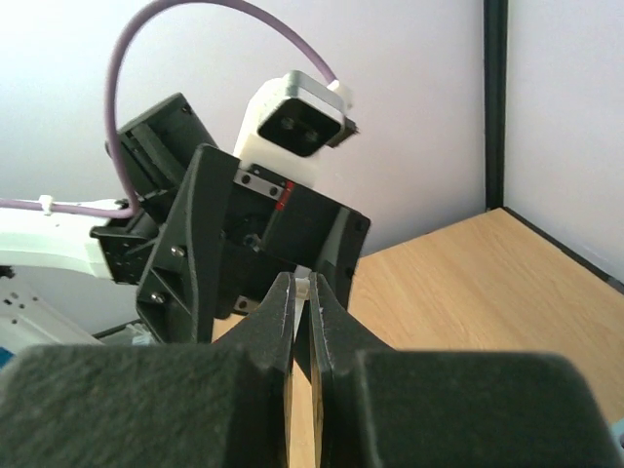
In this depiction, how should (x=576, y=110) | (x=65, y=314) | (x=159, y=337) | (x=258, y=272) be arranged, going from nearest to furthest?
(x=159, y=337) < (x=258, y=272) < (x=576, y=110) < (x=65, y=314)

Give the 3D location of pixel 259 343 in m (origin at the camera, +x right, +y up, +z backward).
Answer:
(-0.011, -0.022, -0.080)

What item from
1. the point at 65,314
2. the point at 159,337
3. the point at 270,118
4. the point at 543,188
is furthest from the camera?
the point at 65,314

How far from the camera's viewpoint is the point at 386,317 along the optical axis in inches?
26.80

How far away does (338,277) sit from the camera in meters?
0.25

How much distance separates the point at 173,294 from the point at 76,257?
195 millimetres

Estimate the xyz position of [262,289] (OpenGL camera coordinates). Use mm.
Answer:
(-36, -37, -268)

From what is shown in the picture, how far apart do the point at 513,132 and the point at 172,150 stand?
0.71 metres

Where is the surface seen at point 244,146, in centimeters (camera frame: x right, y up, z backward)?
(-4.5, 5.8, -24.7)

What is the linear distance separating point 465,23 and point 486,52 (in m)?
0.07

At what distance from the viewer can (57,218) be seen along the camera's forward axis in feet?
1.09

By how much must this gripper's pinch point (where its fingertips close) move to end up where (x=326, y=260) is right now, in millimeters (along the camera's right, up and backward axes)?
(13, 2, -108)

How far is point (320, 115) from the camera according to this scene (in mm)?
231

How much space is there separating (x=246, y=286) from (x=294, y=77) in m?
0.14

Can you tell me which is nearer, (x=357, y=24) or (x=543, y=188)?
(x=357, y=24)

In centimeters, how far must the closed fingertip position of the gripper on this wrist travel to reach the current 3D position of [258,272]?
11.8

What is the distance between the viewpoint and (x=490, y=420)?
3.0 cm

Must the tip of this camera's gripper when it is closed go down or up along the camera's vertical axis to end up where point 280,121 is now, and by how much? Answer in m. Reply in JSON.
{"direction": "up", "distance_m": 0.089}

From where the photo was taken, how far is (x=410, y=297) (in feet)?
2.31

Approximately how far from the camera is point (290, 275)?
5.51 inches

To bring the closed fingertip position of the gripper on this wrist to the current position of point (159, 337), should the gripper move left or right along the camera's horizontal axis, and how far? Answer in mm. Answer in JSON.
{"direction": "left", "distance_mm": 73}

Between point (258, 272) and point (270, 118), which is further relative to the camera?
point (258, 272)

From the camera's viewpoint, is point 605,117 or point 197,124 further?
point 605,117

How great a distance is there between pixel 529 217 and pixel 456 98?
29.4 cm

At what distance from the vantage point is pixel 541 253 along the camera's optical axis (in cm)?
70.6

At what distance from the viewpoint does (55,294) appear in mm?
789

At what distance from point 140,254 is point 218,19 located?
0.45 metres
